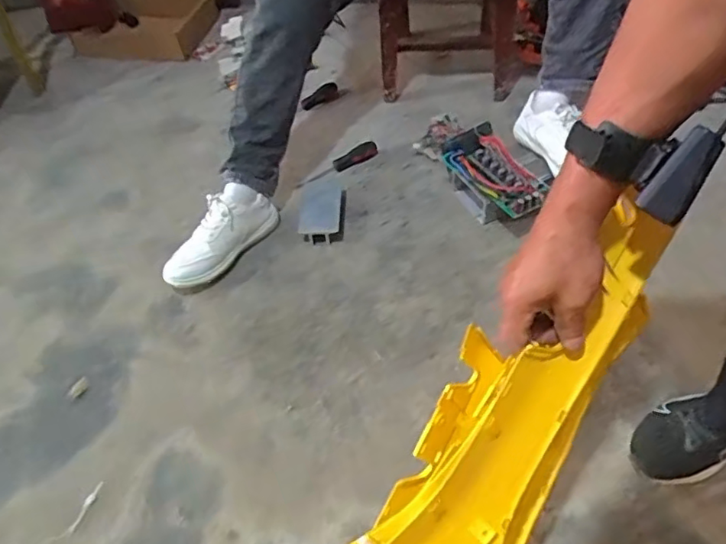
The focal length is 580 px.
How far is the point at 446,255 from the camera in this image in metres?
1.070

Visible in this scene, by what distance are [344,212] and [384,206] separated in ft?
0.272

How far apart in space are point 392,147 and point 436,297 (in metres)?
0.408

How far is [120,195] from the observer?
1229 millimetres

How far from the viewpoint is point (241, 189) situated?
106.1 centimetres

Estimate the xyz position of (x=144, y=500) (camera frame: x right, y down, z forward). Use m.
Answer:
(-0.306, 0.321, 0.811)

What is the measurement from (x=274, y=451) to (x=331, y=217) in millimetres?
467

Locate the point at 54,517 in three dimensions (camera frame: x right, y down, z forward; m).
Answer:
(-0.437, 0.348, 0.819)

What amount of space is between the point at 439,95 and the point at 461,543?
3.592 feet

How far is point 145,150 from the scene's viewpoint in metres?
1.334

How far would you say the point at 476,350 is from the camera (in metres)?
0.651

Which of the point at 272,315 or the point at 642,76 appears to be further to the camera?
the point at 272,315

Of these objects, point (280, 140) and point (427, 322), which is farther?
point (280, 140)

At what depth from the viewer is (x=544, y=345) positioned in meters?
0.521

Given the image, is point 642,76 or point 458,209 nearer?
point 642,76

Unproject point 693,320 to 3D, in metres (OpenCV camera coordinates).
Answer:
(0.536, 0.079, 0.938)

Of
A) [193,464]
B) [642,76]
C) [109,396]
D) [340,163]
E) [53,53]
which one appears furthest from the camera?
[53,53]

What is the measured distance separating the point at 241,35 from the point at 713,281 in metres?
1.324

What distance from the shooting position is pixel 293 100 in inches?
41.94

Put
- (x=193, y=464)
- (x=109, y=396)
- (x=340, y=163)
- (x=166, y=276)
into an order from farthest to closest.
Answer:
1. (x=340, y=163)
2. (x=166, y=276)
3. (x=109, y=396)
4. (x=193, y=464)

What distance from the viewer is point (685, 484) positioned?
779 millimetres

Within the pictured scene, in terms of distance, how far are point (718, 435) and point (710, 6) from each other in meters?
0.590

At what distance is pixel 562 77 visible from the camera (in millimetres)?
1024
